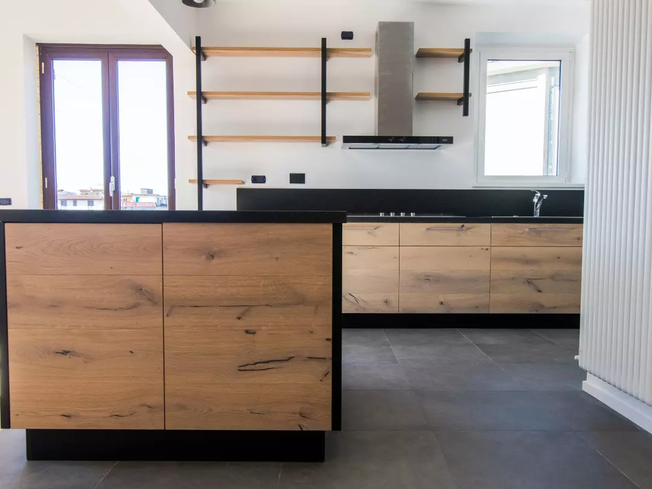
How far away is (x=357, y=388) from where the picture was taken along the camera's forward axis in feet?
7.05

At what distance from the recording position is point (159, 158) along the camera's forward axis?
4229mm

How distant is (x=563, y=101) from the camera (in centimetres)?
404

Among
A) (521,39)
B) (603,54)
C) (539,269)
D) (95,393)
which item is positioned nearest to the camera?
(95,393)

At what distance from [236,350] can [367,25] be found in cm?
340

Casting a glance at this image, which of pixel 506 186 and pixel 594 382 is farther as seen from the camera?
pixel 506 186

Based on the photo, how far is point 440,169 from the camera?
3935 millimetres

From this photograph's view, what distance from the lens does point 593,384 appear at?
207 centimetres

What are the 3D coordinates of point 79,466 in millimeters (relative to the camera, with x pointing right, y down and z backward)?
(-808, 727, -1454)

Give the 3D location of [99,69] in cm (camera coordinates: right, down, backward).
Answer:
(-214, -166, -421)

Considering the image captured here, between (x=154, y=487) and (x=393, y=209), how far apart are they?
298 centimetres

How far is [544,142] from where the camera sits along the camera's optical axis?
4.11 meters

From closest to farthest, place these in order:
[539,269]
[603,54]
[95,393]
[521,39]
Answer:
[95,393] → [603,54] → [539,269] → [521,39]

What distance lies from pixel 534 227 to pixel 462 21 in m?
1.95

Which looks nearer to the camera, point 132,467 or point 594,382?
point 132,467

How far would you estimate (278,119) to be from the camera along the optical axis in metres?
3.89

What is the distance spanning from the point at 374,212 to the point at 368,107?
0.93 meters

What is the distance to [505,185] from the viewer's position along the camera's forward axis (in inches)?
158

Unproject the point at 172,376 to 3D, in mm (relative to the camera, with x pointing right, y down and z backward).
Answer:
(-489, 422, -1412)

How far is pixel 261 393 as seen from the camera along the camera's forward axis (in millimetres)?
1404

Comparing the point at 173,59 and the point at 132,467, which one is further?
the point at 173,59

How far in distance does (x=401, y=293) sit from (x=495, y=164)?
5.48 feet

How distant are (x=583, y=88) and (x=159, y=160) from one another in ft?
13.2
